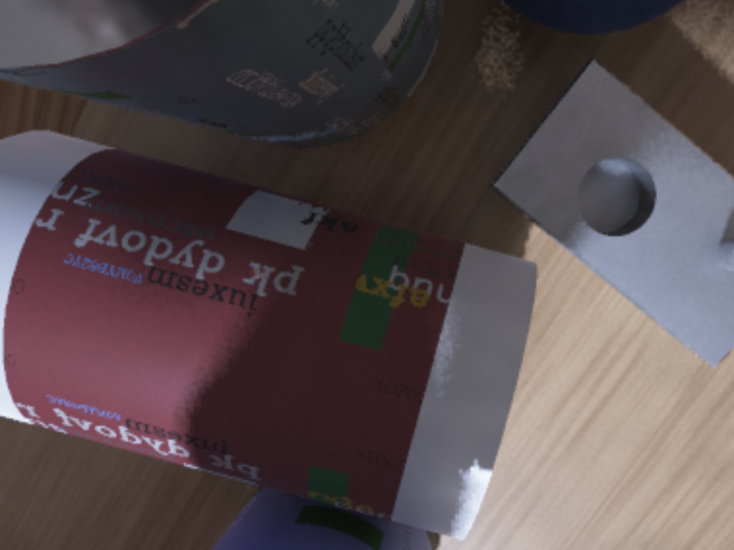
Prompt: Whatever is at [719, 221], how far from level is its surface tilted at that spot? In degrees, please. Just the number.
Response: 0

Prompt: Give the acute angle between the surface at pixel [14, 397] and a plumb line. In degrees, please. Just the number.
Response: 54

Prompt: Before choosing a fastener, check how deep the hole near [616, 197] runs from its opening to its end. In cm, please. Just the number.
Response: 1.6

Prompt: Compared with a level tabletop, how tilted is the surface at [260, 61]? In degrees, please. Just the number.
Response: 90

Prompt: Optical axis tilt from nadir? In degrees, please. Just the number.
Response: 11

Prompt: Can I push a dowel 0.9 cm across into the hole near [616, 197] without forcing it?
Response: yes

